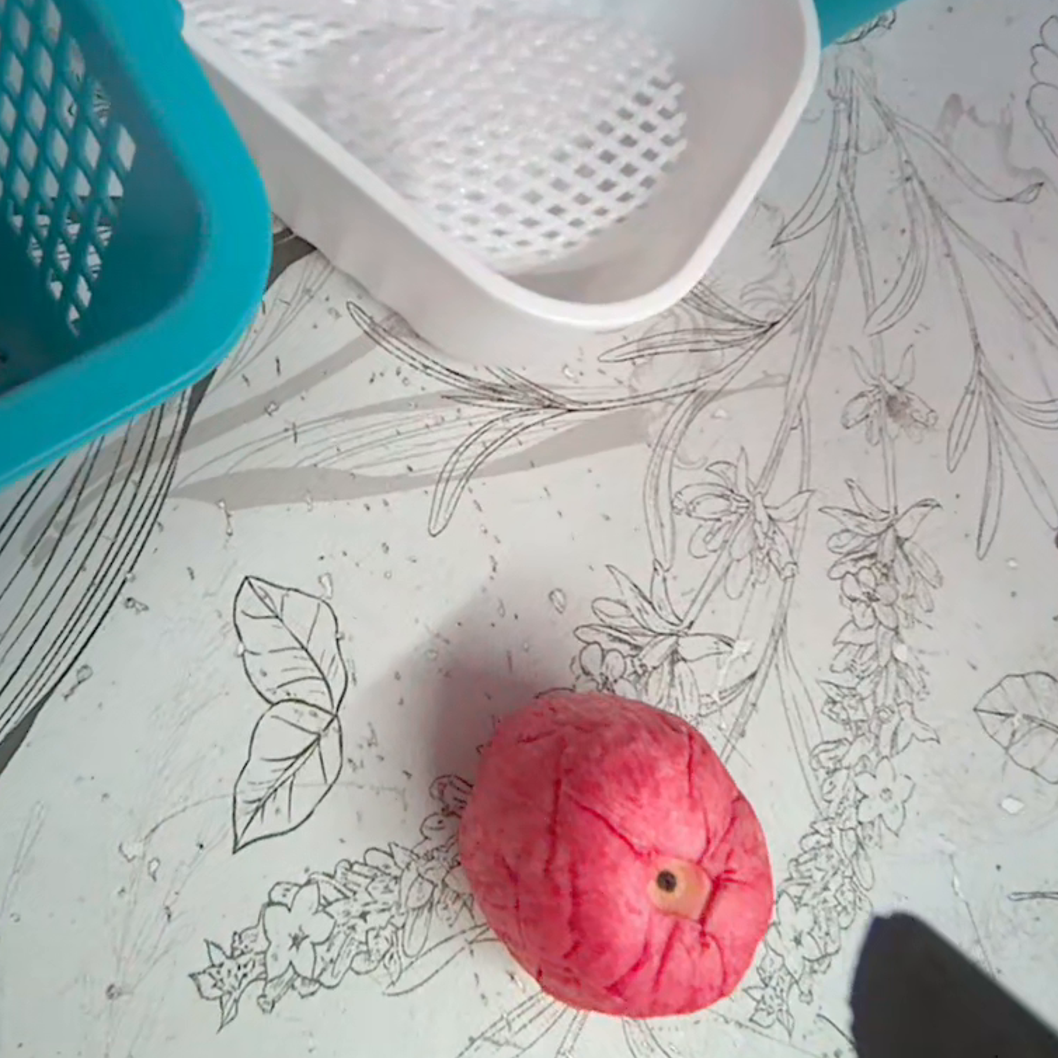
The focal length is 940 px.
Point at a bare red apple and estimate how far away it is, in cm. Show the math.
Position in the image: (615, 853)
Edge pixels: (498, 936), (731, 780)
Size in the image = sqrt((731 - 498)**2 + (936 - 780)**2) = 280 px
Physical size ~ 6.4 cm
Distance from the camera = focal length * physical size / size in the image = 940 * 6.4 / 280 = 21.5 cm
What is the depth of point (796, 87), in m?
0.276
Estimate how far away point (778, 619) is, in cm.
30.0
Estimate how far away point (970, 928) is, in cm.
28.7
